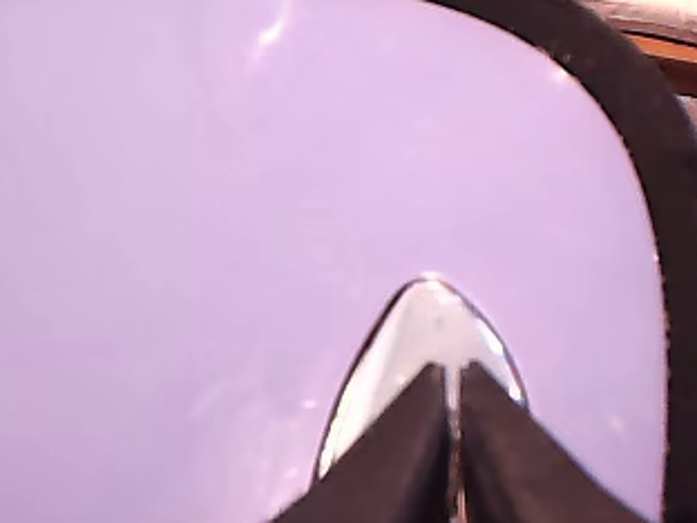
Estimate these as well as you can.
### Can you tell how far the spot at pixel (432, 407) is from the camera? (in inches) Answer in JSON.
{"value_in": 4.6}

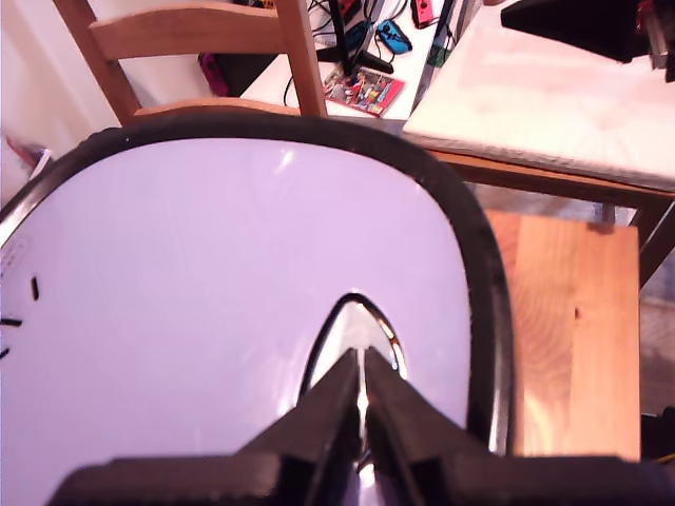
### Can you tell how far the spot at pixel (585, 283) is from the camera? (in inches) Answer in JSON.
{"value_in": 15.4}

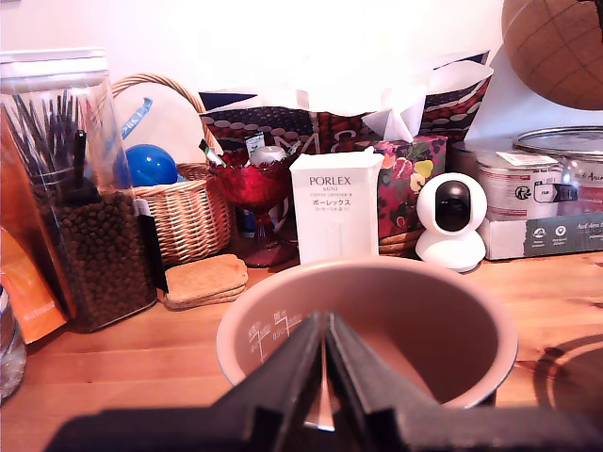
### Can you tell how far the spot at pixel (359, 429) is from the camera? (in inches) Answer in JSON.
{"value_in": 3.1}

